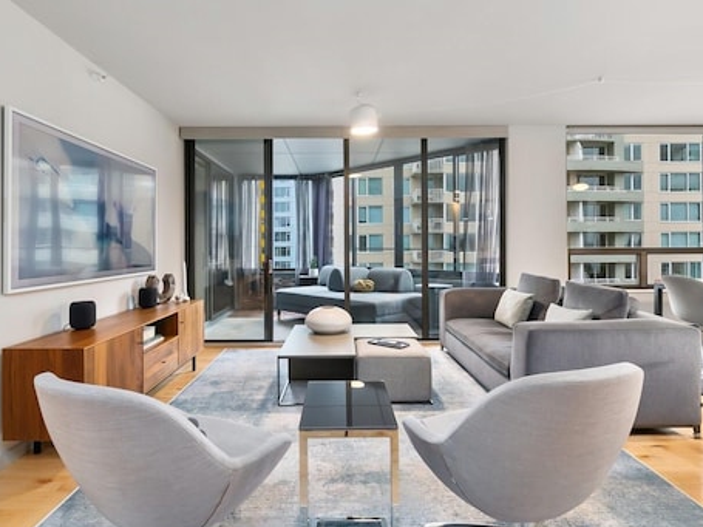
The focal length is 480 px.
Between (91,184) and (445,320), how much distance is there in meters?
3.30

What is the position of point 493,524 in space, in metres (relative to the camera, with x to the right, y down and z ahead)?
(0.56, 1.03, 1.92)

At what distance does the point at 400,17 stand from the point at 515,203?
3.06 metres

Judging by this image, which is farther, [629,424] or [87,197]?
[87,197]

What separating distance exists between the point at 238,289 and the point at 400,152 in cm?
247

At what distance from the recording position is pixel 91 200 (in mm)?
3257

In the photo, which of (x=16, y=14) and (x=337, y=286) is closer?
(x=16, y=14)

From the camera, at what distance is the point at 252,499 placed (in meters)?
2.14

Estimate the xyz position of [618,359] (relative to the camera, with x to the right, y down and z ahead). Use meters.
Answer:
(1.51, 0.54, 2.75)

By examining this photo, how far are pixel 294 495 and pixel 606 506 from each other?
1.35m

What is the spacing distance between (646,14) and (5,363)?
3.94 m

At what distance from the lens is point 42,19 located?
2729mm

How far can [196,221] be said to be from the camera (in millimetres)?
5447

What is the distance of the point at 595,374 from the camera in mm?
1423

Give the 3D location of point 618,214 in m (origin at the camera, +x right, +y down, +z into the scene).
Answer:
(3.02, -0.56, 5.47)

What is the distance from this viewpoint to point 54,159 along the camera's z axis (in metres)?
2.86

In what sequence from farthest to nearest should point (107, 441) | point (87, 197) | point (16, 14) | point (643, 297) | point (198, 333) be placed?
point (643, 297) → point (198, 333) → point (87, 197) → point (16, 14) → point (107, 441)

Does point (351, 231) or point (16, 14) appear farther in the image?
point (351, 231)

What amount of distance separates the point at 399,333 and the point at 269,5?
2485mm

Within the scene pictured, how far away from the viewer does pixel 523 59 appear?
340cm

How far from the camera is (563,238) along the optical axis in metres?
5.33

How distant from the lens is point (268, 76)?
12.1ft

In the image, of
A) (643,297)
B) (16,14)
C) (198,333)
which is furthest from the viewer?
(643,297)
